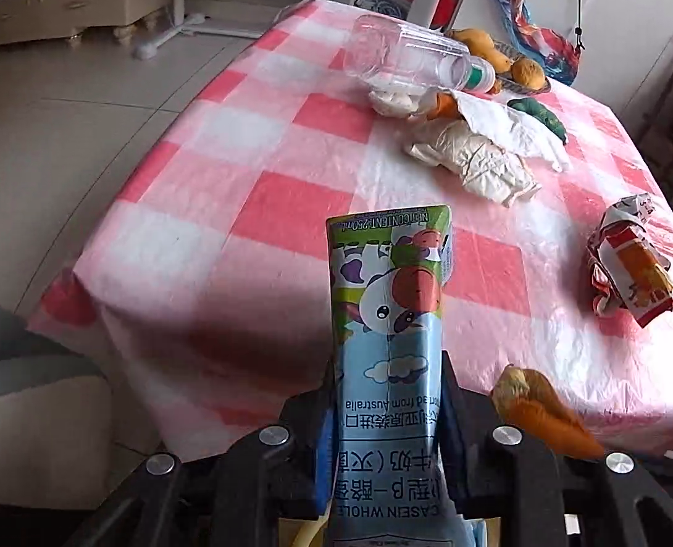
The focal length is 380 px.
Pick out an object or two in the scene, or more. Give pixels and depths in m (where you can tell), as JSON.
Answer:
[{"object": "torn red snack wrapper", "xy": [634, 268], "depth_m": 0.198}, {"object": "green toy", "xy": [541, 113]}, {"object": "peel", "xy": [541, 413], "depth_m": 0.125}, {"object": "clear plastic bottle", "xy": [412, 55]}, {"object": "pink checked cloth", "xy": [276, 200], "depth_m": 0.206}]

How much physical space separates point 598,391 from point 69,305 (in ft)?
0.964

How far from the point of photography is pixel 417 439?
0.085 metres

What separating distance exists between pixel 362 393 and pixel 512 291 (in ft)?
0.474

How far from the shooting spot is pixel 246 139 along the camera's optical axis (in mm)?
232

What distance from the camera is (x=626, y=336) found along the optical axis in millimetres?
196

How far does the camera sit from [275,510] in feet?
0.210

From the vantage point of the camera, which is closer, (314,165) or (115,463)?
(314,165)

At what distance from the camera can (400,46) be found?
0.784ft

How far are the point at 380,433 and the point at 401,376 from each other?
15 millimetres

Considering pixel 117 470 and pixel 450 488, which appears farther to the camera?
pixel 117 470

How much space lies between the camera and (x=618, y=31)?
860mm

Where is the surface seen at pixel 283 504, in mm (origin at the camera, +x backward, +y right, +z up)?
(-66, -12, -47)

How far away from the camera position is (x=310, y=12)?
388mm

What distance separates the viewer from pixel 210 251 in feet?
0.583

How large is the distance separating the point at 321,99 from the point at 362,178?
0.096 meters

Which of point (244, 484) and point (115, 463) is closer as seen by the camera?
point (244, 484)

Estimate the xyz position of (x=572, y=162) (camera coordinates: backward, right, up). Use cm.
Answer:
(-31.5, 23.3, 11.2)
